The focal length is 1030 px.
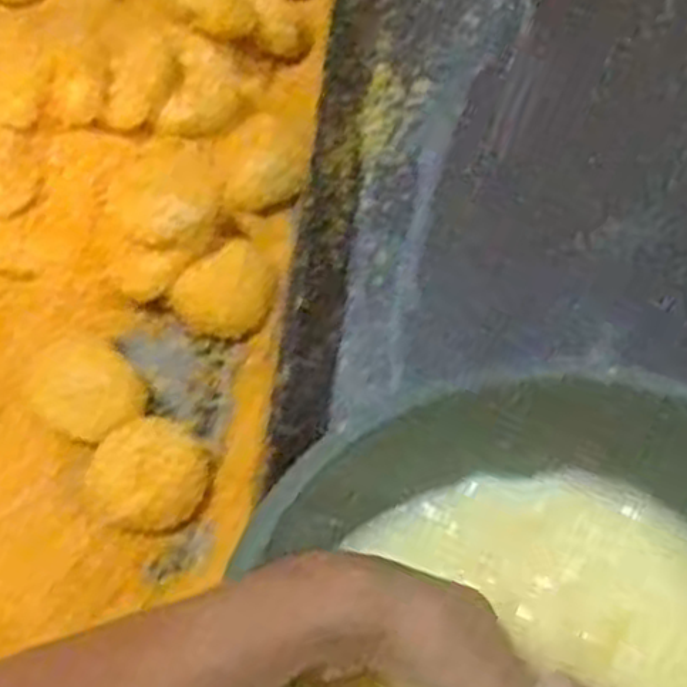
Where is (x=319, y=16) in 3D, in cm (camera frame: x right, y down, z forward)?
(-1.8, -22.2, 73.2)

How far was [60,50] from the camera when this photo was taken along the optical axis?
1.933 feet

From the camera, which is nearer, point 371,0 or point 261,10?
point 261,10

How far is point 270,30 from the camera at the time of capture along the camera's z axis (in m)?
0.697

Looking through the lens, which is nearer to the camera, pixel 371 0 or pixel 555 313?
pixel 555 313

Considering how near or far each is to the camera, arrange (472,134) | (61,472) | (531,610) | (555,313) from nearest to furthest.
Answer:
(531,610), (61,472), (555,313), (472,134)

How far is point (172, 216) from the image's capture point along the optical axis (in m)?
0.586

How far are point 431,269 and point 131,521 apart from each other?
253mm

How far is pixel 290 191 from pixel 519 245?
0.488ft

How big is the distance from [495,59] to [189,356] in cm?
32.4

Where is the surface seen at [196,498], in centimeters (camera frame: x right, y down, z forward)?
(-7.8, 8.3, 54.5)

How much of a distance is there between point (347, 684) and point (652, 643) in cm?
14.8

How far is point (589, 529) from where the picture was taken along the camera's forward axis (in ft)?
1.681

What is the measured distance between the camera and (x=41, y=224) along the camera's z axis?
610 mm

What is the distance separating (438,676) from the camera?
1.299 feet

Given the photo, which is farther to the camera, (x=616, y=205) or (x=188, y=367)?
(x=616, y=205)

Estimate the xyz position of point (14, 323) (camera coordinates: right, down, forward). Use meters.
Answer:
(-0.198, -0.013, 0.611)

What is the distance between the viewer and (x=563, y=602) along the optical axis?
0.491 m

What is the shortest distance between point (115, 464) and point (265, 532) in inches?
5.36

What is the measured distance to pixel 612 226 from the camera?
2.253 feet

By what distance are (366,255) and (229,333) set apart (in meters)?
0.107

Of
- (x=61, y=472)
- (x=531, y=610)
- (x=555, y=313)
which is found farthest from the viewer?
(x=555, y=313)

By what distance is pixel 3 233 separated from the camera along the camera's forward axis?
605 mm
